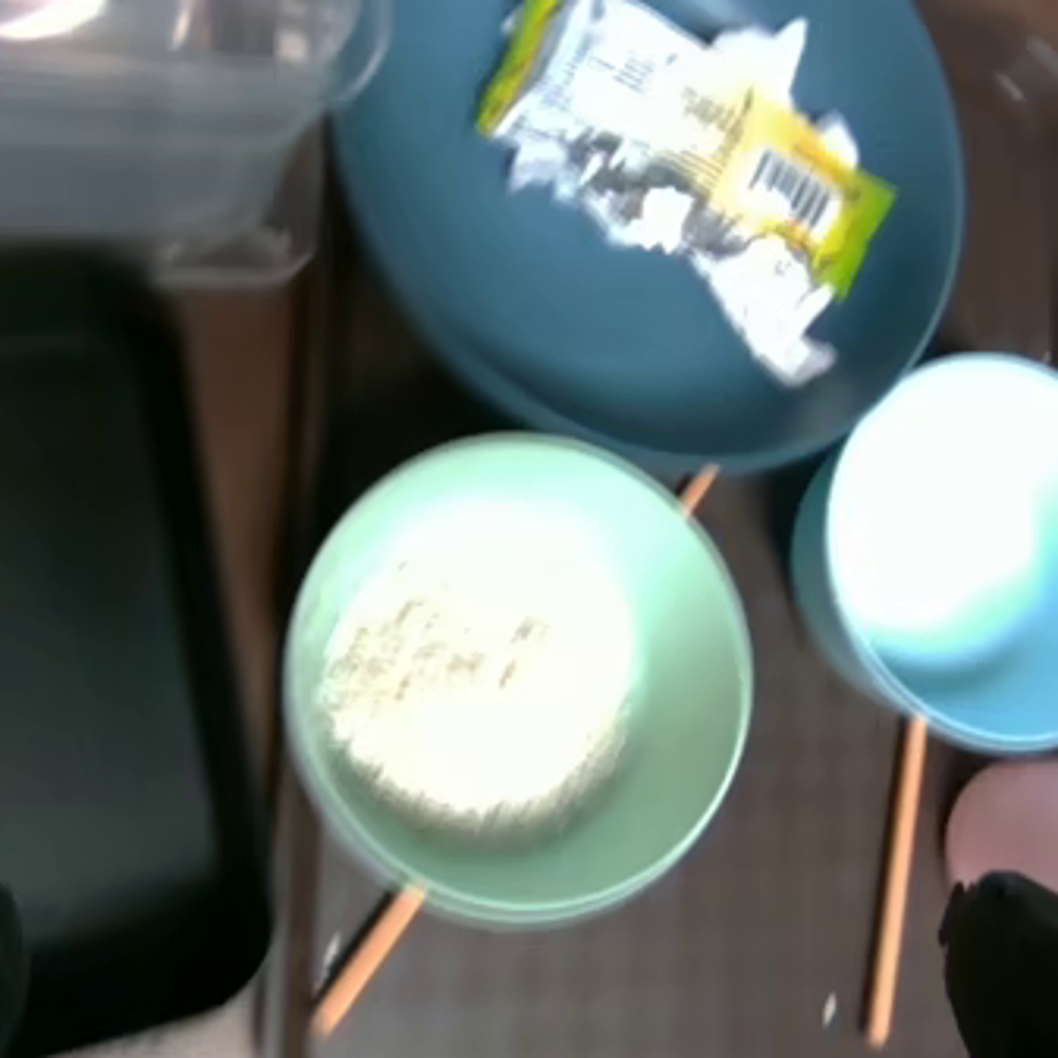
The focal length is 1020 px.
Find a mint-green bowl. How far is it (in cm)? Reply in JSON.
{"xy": [507, 485], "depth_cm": 27.6}
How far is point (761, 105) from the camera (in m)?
0.298
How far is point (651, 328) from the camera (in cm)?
33.0
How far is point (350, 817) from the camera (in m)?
0.248
